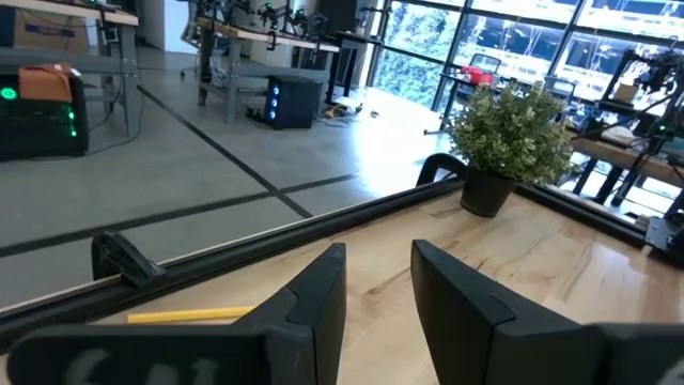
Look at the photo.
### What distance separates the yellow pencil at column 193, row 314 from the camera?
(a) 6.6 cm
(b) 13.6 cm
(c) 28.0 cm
c

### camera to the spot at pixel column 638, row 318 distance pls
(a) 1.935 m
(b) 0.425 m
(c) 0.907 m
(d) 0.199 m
b

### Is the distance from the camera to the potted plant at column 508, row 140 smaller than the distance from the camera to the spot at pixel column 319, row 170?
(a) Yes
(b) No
a

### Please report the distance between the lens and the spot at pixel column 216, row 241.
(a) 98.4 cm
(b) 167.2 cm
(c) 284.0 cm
b

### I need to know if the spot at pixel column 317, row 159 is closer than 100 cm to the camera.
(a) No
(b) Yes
a

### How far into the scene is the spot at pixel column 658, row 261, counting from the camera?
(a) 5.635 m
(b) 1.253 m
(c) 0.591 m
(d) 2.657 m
c

